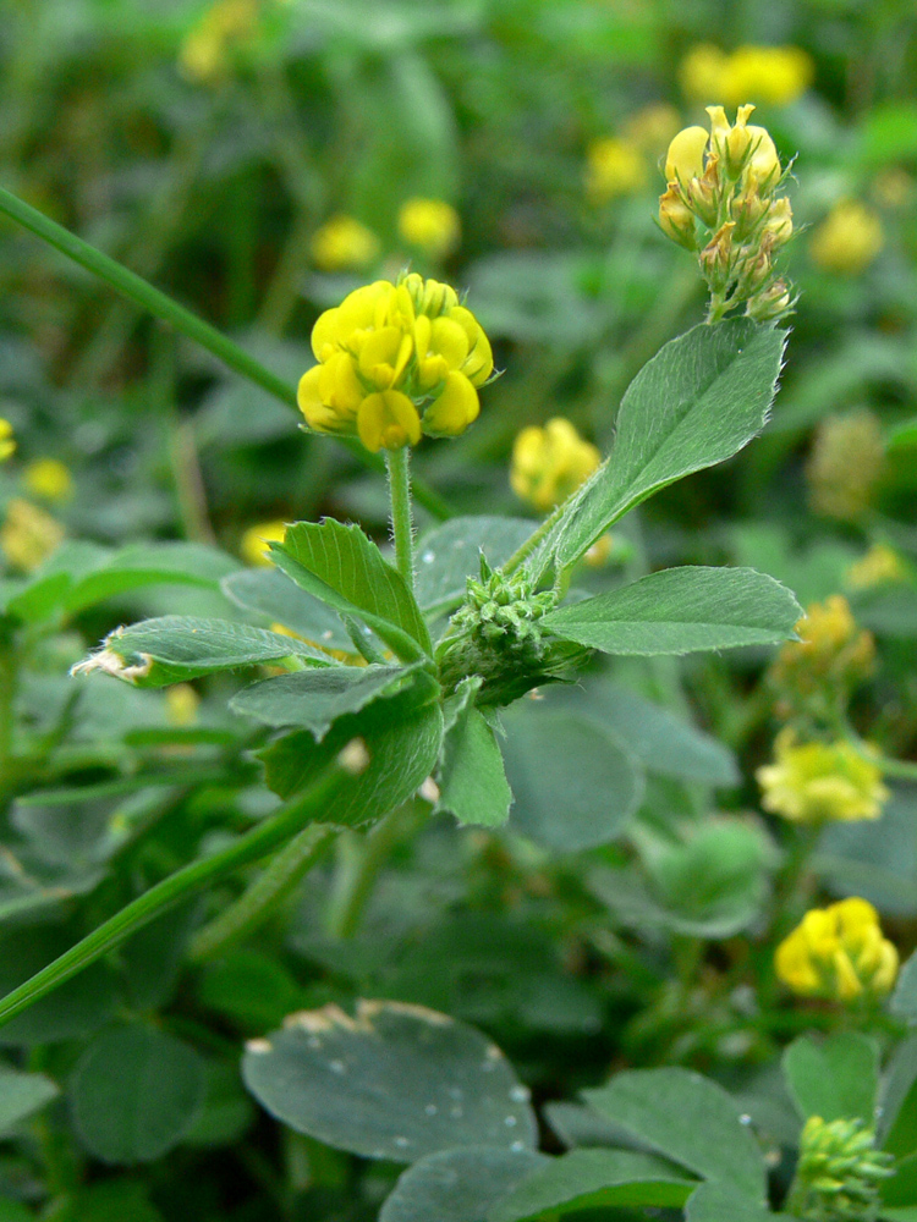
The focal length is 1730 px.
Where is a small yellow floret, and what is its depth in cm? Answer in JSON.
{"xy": [821, 782], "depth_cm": 8.1}
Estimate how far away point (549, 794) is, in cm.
7.7
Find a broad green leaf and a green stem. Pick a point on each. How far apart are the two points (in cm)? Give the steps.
Broad green leaf: pixel (389, 1082), depth ~ 6.7 cm
Green stem: pixel (401, 511), depth ~ 5.7 cm
Difference across the image ~ 2.2 cm
Depth difference = 6.7 - 5.7 = 1.0 cm
Distance = sqrt(difference across the image**2 + depth difference**2) = sqrt(2.2**2 + 1.0**2) = 2.4 cm
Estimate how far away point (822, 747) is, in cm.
8.4
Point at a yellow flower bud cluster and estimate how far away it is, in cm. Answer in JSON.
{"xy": [730, 213], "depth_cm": 5.7}
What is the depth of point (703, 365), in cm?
5.8
